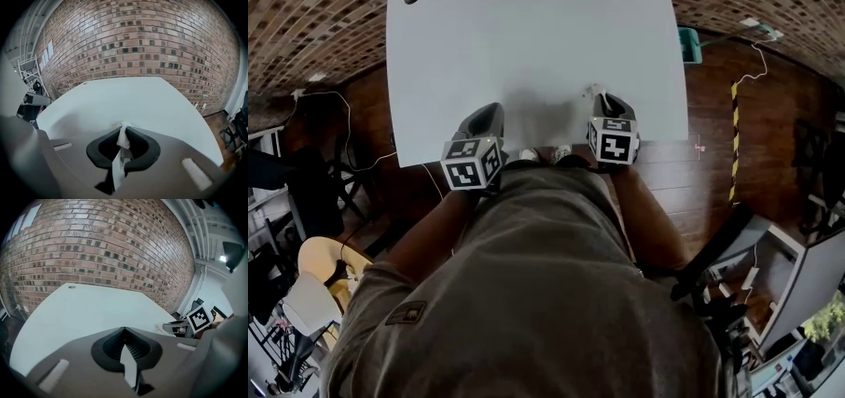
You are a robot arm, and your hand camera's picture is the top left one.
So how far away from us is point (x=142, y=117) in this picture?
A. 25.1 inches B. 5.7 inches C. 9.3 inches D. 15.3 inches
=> B
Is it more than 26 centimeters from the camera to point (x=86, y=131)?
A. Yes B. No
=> B
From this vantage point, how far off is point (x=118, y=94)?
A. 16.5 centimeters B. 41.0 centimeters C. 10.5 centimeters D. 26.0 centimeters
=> D
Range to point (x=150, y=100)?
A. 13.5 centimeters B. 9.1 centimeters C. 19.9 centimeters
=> C
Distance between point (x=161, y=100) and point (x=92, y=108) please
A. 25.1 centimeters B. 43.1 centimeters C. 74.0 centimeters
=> A
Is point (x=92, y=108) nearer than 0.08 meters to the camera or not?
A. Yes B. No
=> B
